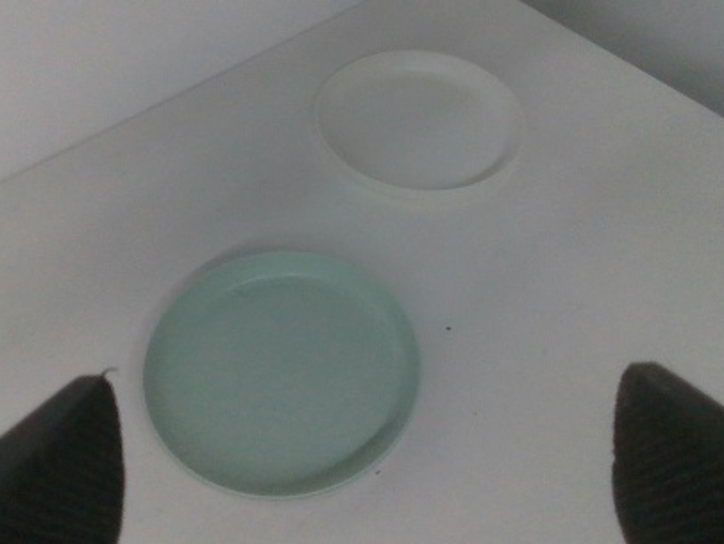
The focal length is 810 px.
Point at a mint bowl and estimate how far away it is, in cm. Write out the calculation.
Location: (283, 369)
Edge pixels: (143, 373), (419, 373)
Size in pixels = 419 − 143 = 276 px
Real size ≈ 18.8 cm
Depth = focal length × real size ÷ size in pixels = 810 × 18.8 ÷ 276 = 55.2 cm
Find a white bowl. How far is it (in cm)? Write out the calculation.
Location: (417, 119)
Edge pixels: (315, 119), (519, 119)
Size in pixels = 519 − 315 = 204 px
Real size ≈ 18.2 cm
Depth = focal length × real size ÷ size in pixels = 810 × 18.2 ÷ 204 = 72.3 cm
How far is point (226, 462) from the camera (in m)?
0.52
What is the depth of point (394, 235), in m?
0.65
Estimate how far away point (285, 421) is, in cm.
53.4
